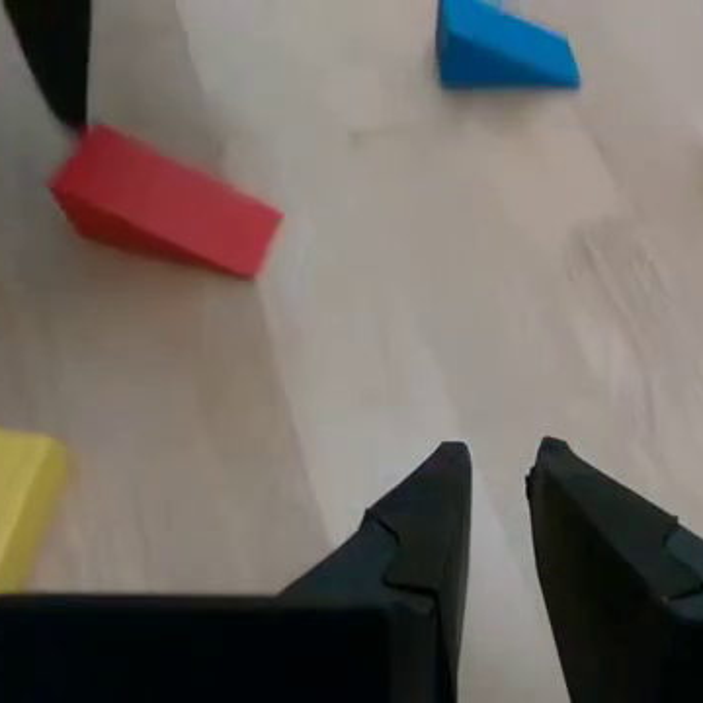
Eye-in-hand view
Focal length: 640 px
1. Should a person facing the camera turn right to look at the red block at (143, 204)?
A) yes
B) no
A
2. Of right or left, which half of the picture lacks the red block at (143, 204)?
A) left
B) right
B
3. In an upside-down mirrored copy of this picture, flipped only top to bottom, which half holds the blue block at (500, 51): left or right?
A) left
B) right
B
